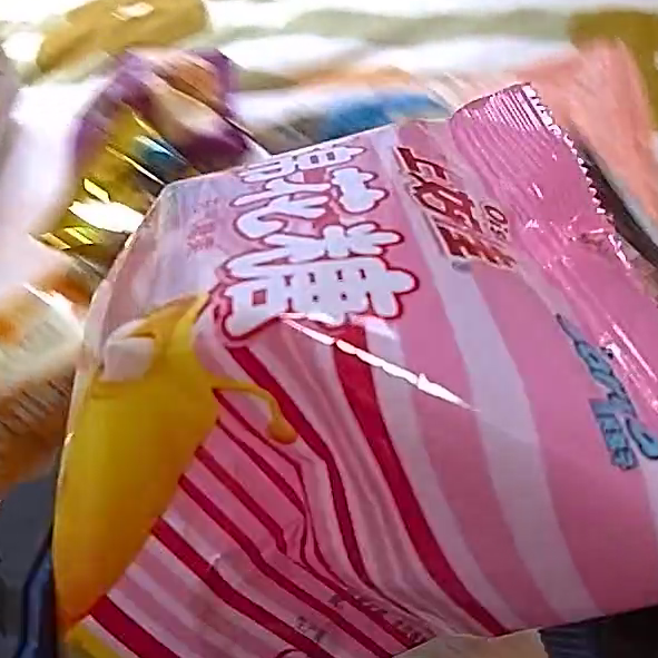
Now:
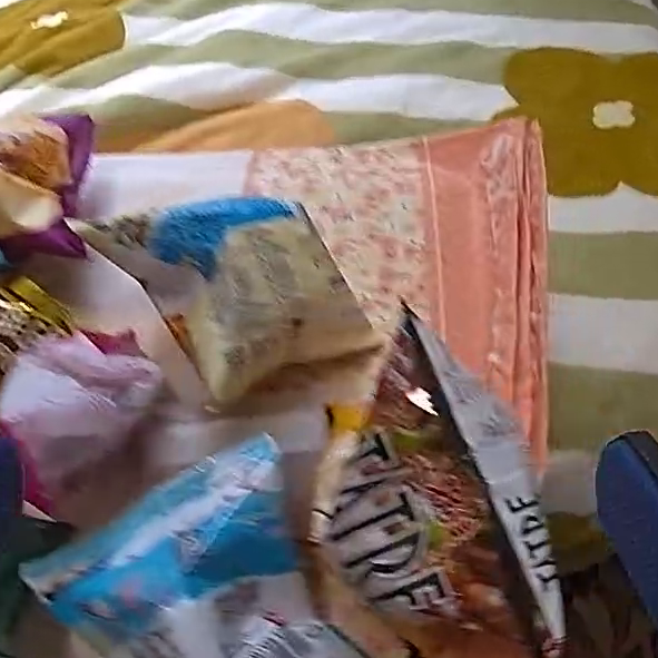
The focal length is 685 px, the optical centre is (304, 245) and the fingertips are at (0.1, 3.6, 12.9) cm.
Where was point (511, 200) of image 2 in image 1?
[616, 109]
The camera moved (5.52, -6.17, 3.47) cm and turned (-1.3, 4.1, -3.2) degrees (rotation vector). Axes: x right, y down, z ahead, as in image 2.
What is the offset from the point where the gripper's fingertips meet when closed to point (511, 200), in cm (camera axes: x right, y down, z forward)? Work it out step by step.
Match in image 1: (616, 109)
Lens distortion: too large to triangulate
Depth ≈ 36.1 cm
Right of the camera ≈ 11.3 cm
Down from the camera ≈ -2.4 cm
From the fingertips = (right, down, depth) − fingertips = (11.3, -2.4, 36.1) − (0.1, 3.6, 12.9) = (11.2, -6.0, 23.2) cm
Is that point where the fingertips would close? no
